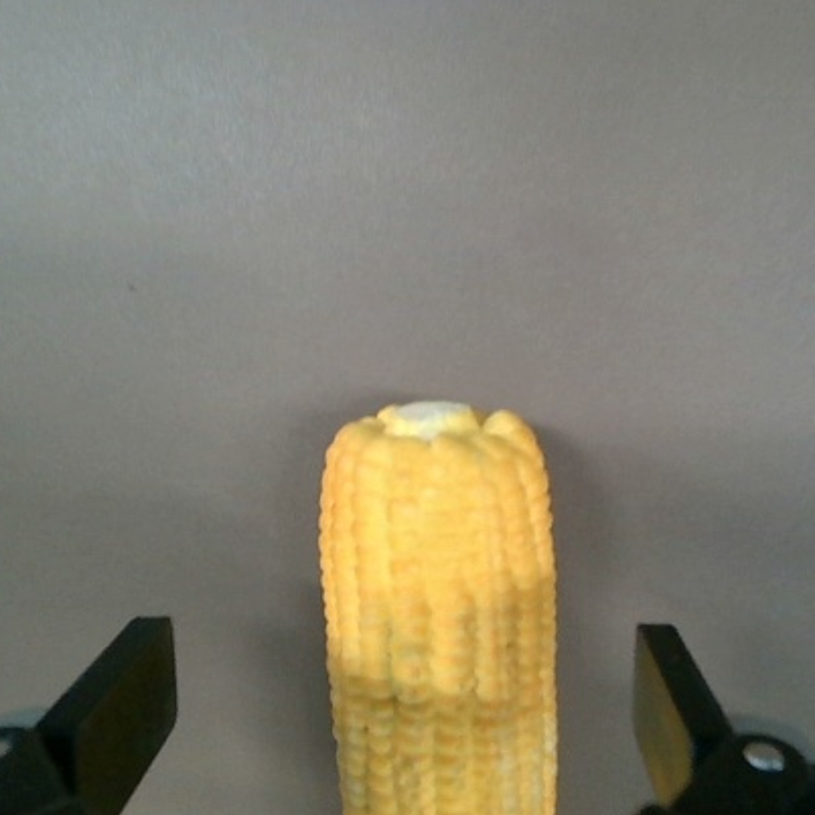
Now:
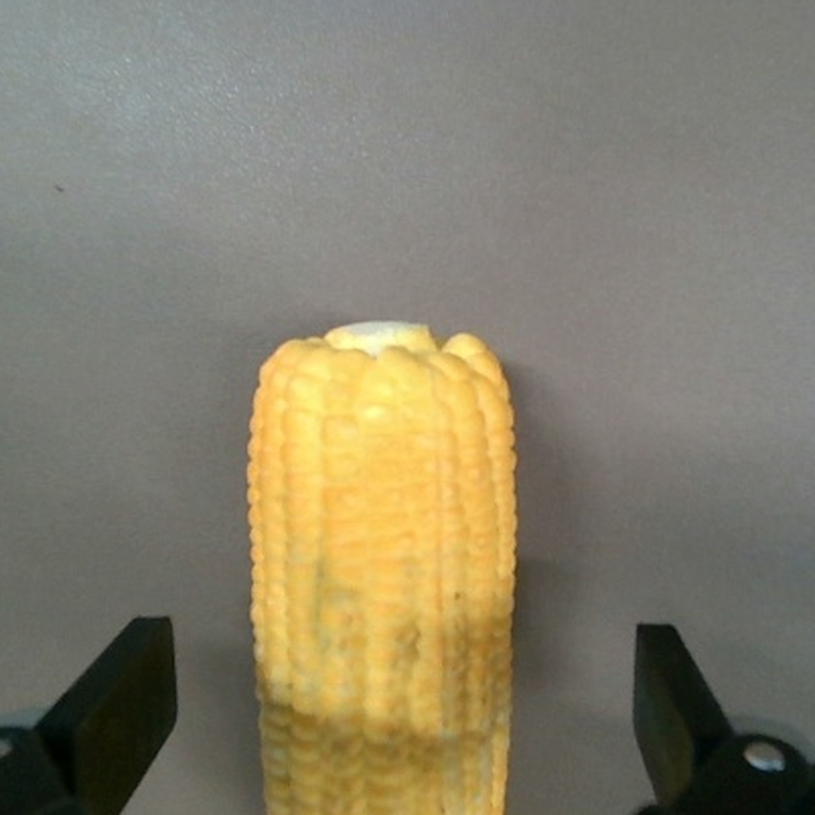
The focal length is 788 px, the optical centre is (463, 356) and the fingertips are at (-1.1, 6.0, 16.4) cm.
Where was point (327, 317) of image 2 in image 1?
[378, 392]
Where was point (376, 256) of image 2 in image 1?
[417, 335]
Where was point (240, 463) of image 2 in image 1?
[311, 526]
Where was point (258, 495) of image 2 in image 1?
[331, 564]
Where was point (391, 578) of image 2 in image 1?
[452, 634]
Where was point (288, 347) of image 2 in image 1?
[351, 432]
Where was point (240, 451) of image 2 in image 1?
[309, 511]
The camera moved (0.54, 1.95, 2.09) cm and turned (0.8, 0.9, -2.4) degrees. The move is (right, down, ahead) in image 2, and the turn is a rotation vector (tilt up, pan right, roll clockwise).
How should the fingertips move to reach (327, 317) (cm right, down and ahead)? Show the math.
Same point in image 1: (378, 392)
Lens distortion: small
Without the rotation = (378, 392) rotated by (-0.8, -0.9, 2.4) degrees = (364, 399)
Shift in y = 399 − 317 = 82 px
Pixels from centre = 399 − 356 = 43 px
Depth = (focal length × move down − pixels from centre × move ahead) ÷ shift = (788 × 1.95 − 43 × 2.09) ÷ 82 = (1536.6 − 89.87) ÷ 82 = 1446.73 ÷ 82 = 17.6 cm
Right of the camera = (x − centre x) × depth ÷ focal length = (327 − 463) × 17.6 ÷ 788 = -3.0 cm
Down from the camera = (y − centre y) × depth ÷ focal length = (317 − 356) × 17.6 ÷ 788 = -0.9 cm
From the fingertips = (right, down, depth) − fingertips = (-3.0, -0.9, 17.6) − (-1.1, 6.0, 16.4) = (-1.9, -6.9, 1.2) cm
If I closed now, would that point be between the fingertips? no
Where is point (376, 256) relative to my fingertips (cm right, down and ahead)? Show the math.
Same point in image 1: (417, 335)
Lens distortion: small
Without the rotation = (417, 335) rotated by (-0.8, -0.9, 2.4) degrees = (405, 344)
Shift in y = 344 − 256 = 88 px
Pixels from centre = 344 − 356 = -12 px
Depth = (focal length × move down − pixels from centre × move ahead) ÷ shift = (788 × 1.95 − (-12) × 2.09) ÷ 88 = (1536.6 − (-25.08)) ÷ 88 = 1561.68 ÷ 88 = 17.7 cm
Right of the camera = (x − centre x) × depth ÷ focal length = (376 − 463) × 17.7 ÷ 788 = -2.0 cm
Down from the camera = (y − centre y) × depth ÷ focal length = (256 − 356) × 17.7 ÷ 788 = -2.2 cm
From the fingertips = (right, down, depth) − fingertips = (-2.0, -2.2, 17.7) − (-1.1, 6.0, 16.4) = (-0.9, -8.2, 1.3) cm
If I closed now, would that point be between the fingertips? no
